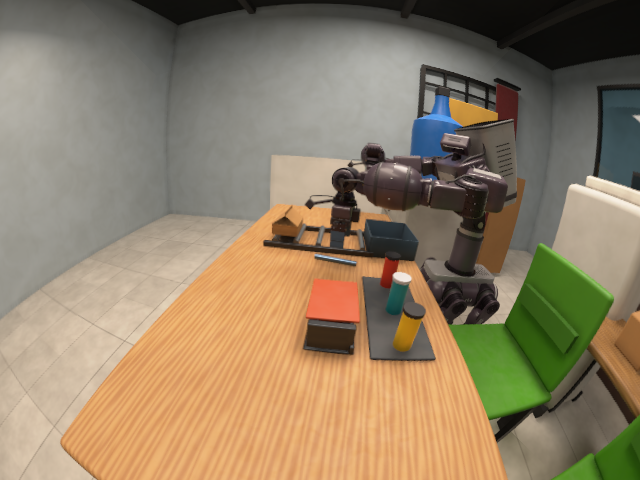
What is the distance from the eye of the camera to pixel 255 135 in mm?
3123

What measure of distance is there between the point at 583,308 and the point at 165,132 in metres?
4.793

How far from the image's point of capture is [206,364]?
0.369 meters

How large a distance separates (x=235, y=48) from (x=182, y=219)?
2779mm

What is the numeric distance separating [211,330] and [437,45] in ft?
13.034

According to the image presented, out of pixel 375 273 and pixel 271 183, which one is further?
pixel 271 183

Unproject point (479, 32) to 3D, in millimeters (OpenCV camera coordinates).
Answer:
(2377, -3092, 2099)

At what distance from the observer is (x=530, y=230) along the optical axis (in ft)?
10.377

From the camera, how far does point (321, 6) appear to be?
2.307 metres

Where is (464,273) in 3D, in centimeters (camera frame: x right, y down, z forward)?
(77.5, 18.0, 113.7)

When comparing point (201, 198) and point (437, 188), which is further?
point (201, 198)

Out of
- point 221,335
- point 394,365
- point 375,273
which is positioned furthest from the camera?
point 375,273

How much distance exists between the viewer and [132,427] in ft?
0.687

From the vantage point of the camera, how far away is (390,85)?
8.859 feet

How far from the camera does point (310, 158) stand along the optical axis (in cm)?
317.1

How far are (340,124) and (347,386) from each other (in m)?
3.175

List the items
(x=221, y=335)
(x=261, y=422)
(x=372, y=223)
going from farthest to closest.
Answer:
(x=372, y=223), (x=221, y=335), (x=261, y=422)

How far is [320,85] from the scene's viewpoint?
279.6 cm

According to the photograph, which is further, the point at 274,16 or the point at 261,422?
the point at 274,16

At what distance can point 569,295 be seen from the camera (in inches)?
20.49

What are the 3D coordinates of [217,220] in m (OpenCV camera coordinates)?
(-1.576, -0.300, 3.504)

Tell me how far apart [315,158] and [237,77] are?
67.13 inches

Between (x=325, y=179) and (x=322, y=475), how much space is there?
325.4 cm
